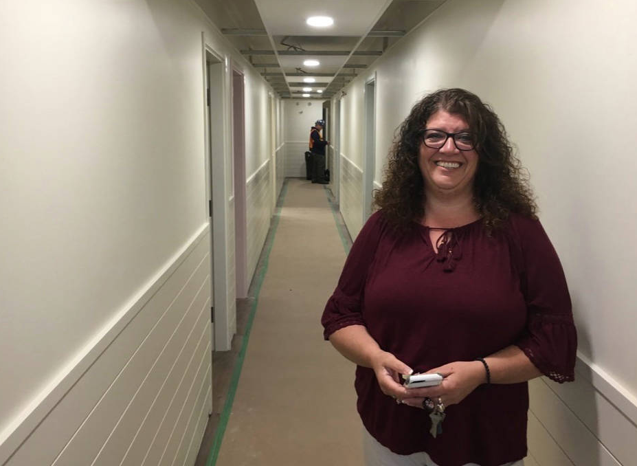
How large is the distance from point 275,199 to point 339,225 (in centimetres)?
217

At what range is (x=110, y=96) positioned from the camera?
149 cm

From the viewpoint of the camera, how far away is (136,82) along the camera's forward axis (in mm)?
1723

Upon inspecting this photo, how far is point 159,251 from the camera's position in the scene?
2.02m

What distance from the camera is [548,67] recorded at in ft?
5.38

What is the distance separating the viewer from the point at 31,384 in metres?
1.05

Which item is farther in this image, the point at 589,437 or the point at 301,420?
the point at 301,420

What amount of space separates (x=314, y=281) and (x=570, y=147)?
13.9 ft

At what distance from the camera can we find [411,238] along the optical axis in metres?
1.44

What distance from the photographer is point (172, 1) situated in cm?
223

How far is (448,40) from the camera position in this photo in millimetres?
2790

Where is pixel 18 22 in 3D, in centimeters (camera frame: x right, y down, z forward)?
(-56, -39, 100)

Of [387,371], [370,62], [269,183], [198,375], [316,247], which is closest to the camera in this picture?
[387,371]

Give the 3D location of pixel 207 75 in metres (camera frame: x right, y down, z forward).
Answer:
(-0.75, -1.06, 3.61)

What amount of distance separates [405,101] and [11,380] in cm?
339

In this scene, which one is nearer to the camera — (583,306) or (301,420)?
(583,306)

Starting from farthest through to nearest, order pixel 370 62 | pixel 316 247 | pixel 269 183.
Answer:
pixel 269 183
pixel 316 247
pixel 370 62

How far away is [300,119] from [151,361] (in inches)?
532

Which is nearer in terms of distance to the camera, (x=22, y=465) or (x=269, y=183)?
(x=22, y=465)

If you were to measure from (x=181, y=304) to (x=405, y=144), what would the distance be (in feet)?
4.36

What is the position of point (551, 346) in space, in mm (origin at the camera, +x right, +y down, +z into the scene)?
(558, 272, 1292)

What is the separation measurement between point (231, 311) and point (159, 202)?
2.27 meters

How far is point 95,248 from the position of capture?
54.3 inches
